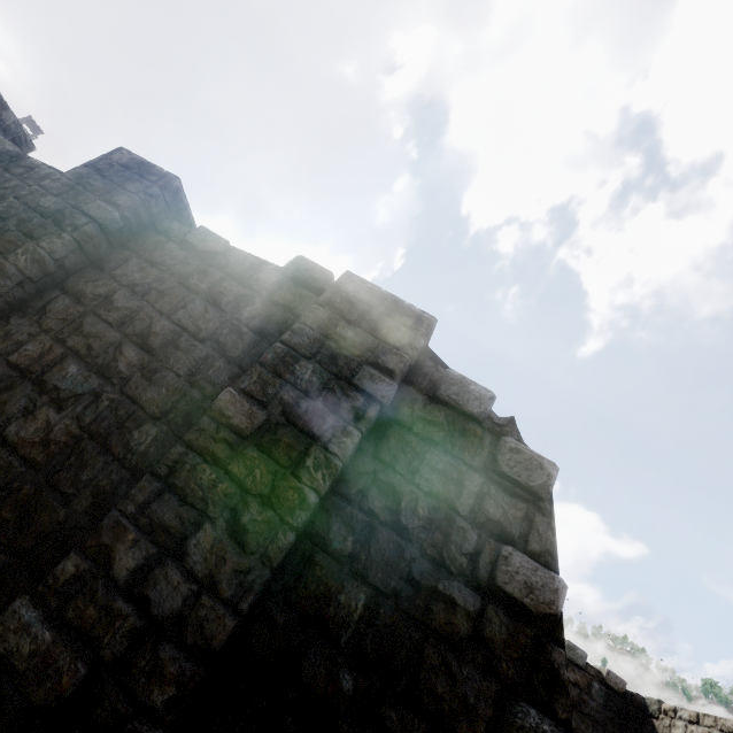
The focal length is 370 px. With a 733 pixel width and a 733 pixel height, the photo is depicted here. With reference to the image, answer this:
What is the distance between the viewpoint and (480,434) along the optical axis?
12.9 ft

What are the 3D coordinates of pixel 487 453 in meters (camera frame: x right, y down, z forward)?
(1.26, 0.90, 3.82)

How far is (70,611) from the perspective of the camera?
8.21ft

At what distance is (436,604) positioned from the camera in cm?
305

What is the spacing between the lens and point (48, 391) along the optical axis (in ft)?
12.4

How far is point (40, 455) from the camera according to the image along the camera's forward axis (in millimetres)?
3427

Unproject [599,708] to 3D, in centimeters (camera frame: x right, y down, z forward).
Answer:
(639, 938, 1008)

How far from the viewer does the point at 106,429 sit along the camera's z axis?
3.61 m

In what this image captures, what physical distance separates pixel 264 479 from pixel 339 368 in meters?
1.28

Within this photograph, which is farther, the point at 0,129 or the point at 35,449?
the point at 0,129

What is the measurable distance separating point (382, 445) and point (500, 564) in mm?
1477

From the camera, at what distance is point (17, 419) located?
359cm

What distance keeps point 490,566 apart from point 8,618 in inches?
140

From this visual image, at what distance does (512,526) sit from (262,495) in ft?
7.58

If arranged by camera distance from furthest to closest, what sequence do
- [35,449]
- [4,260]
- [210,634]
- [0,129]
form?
[0,129]
[4,260]
[35,449]
[210,634]

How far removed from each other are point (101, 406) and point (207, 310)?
1527 millimetres

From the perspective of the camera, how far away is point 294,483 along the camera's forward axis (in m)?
3.09

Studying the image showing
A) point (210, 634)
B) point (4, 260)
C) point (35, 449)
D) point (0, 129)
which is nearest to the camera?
point (210, 634)

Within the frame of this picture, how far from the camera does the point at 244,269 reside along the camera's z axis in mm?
4951

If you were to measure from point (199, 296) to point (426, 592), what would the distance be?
4.11 metres

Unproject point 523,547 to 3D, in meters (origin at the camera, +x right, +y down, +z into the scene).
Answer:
(1.43, 1.65, 3.35)

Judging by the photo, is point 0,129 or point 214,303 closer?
point 214,303

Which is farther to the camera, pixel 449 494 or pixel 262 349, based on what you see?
pixel 262 349
